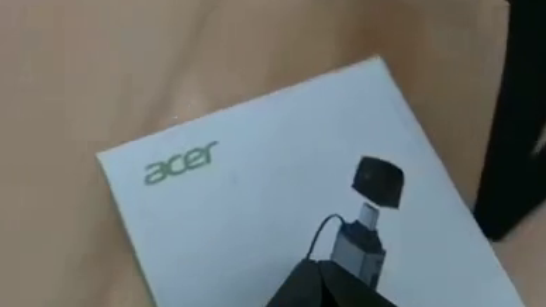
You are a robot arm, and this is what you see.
In this image, the depth of the Acer box located at (282, 206) is roughly 98 millimeters.
From the lens, the spot at pixel (387, 66) is about 116 millimeters away.
The image puts the spot at pixel (85, 127) at a depth of 97 millimeters.
From the lens, the spot at pixel (194, 142) is about 100 millimeters away.
